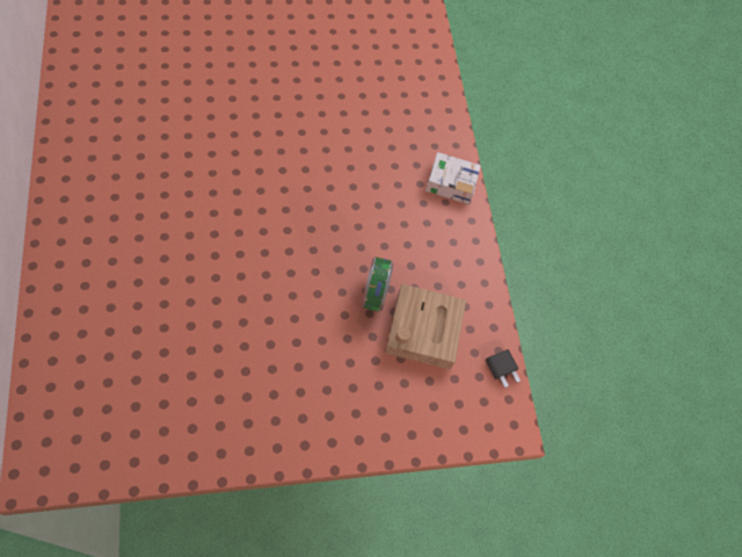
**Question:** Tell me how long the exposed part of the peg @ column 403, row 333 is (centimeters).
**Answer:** 2.0

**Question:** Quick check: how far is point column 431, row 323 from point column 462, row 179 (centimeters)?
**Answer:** 28.4

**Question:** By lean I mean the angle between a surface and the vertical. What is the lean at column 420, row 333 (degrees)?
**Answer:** 90

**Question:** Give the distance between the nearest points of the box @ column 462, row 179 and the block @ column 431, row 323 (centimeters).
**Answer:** 20.4

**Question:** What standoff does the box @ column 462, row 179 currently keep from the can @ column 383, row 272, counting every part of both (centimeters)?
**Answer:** 18.4

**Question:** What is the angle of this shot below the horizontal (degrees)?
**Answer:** 64

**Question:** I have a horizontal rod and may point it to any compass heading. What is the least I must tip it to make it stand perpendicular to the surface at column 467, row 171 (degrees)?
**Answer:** 90

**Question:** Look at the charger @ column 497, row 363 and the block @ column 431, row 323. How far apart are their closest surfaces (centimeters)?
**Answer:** 5.1

